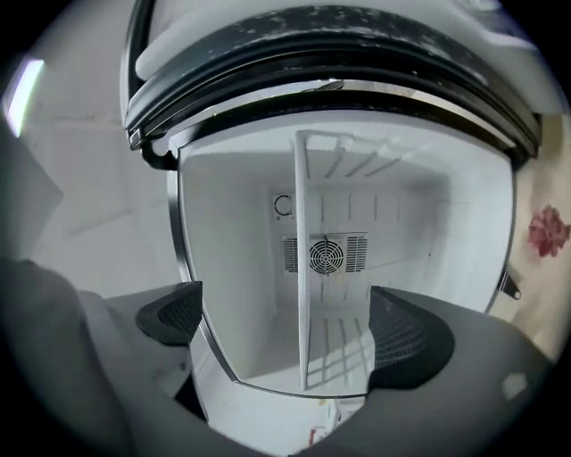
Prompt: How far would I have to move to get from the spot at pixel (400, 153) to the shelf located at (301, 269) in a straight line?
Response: They're about 15.6 cm apart.

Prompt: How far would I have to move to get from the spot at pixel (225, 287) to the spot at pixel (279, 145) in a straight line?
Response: They're about 18.4 cm apart.

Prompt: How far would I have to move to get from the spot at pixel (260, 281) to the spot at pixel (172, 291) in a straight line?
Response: They're about 22.3 cm apart.

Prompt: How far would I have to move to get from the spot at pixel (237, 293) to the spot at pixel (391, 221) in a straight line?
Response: They're about 34.0 cm apart.

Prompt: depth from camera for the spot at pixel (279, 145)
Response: About 11.0 cm from the camera.

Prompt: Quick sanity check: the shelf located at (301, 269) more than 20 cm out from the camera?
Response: no

